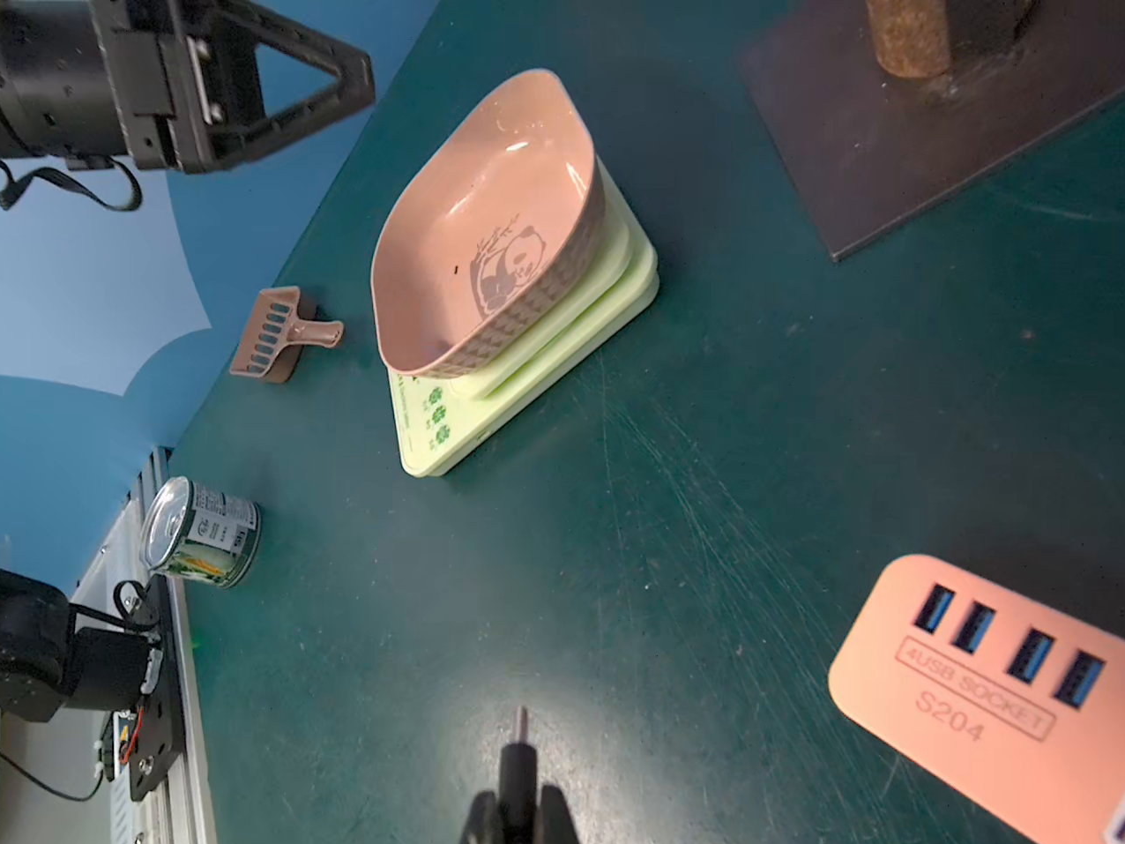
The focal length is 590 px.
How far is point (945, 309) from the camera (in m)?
0.214
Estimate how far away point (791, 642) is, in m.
0.214
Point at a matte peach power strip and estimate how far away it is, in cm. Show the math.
Location: (1025, 703)
Edge pixels: (976, 801), (1061, 613)
Size in the image = sqrt((1061 - 976)^2 + (801 - 613)^2) = 206 px
True size ≈ 4.9 cm
Depth = focal length * true size / size in the image = 590 * 4.9 / 206 = 14.0 cm
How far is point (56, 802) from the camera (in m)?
0.615
